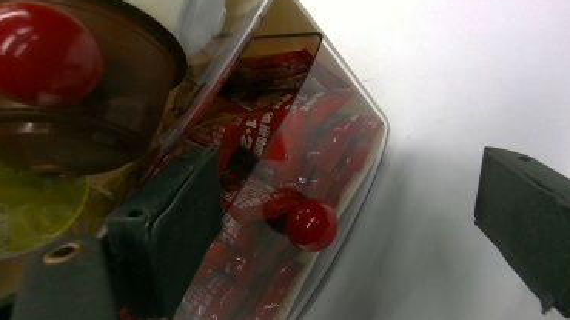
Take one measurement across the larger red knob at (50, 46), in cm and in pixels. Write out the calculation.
True span ≈ 1.7 cm
Edge pixels: (50, 5), (50, 105)
Apparent span = 105 - 5 = 100 px
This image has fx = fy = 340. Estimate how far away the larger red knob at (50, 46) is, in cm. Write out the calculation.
Depth = focal length * true span / apparent span = 340 * 1.7 / 100 = 5.8 cm
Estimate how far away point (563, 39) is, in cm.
15.8
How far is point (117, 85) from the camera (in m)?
0.076
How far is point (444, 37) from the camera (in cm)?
20.3
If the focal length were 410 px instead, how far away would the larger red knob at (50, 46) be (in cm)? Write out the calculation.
Depth = focal length * true span / apparent span = 410 * 1.7 / 100 = 7.0 cm
